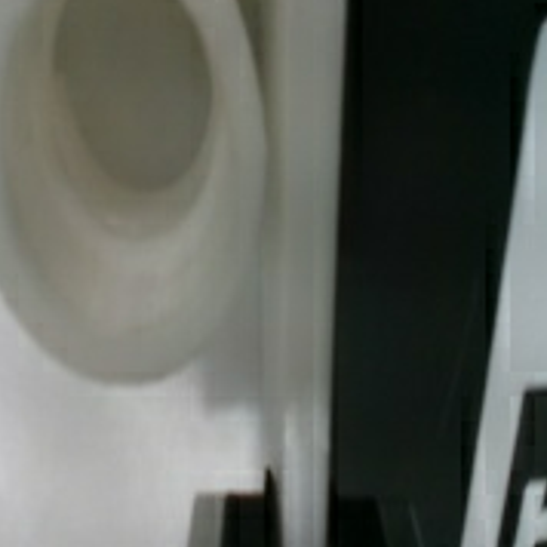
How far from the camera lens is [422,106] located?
9.9 cm

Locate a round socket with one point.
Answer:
[106,145]

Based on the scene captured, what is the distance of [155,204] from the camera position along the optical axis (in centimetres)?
7.9

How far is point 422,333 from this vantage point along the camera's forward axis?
0.369 ft

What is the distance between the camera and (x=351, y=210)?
0.101 m

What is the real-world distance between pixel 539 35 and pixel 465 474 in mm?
63

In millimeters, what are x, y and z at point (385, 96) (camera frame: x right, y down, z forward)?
(22, -20, 97)

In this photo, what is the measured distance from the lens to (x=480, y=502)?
13.0 centimetres

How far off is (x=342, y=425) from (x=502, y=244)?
0.043 metres

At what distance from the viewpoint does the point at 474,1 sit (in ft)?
0.313

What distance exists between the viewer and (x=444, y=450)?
123 millimetres

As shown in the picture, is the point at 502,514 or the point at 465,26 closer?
the point at 465,26

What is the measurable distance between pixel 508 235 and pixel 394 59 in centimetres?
3.8

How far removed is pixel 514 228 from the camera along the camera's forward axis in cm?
11.0

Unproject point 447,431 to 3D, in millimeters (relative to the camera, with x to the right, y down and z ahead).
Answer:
(43, 22, 122)

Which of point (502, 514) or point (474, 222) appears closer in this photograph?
point (474, 222)

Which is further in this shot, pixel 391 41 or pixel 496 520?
pixel 496 520

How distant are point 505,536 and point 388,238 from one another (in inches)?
2.62
